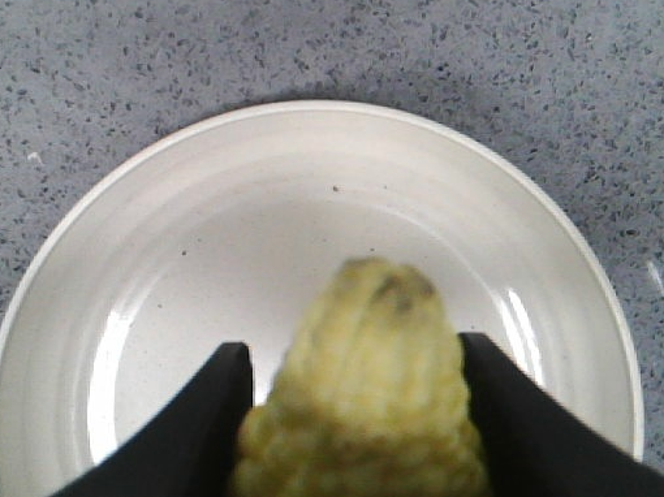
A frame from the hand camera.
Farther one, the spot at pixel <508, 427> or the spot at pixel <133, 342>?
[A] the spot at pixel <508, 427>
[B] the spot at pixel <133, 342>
[B] the spot at pixel <133, 342>

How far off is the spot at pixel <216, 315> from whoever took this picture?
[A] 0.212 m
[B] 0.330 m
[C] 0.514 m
[A] 0.212 m

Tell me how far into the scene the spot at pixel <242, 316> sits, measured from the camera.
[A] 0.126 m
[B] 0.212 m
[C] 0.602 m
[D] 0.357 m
[B] 0.212 m

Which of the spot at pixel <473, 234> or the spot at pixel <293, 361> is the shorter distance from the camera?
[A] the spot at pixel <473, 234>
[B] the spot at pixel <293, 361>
[B] the spot at pixel <293, 361>

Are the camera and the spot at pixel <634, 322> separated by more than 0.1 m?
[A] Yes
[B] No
[A] Yes

